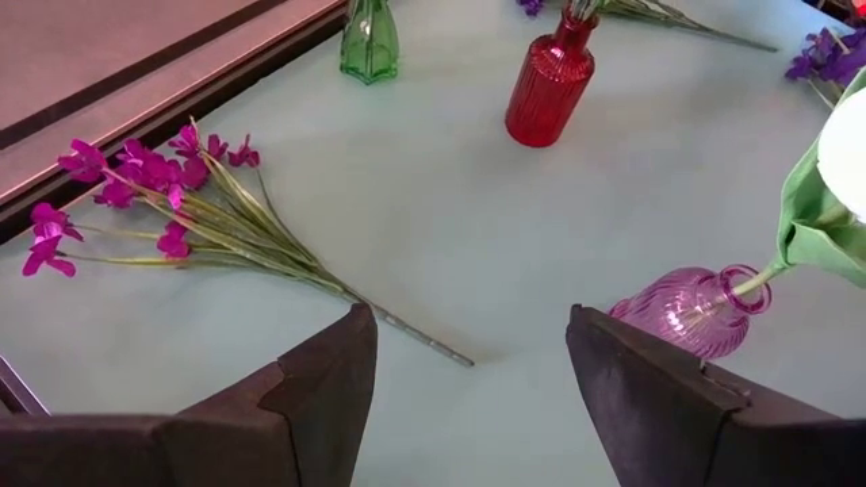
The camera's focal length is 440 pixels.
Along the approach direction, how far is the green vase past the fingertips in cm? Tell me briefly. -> 36.5 cm or so.
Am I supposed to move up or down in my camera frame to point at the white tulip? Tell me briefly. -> The gripper should go up.
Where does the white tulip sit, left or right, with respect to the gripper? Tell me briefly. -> That's right.
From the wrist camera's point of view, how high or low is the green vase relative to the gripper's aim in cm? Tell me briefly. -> It's 9.4 cm up.
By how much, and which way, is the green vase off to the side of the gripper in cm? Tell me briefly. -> About 7.5 cm left, I think.
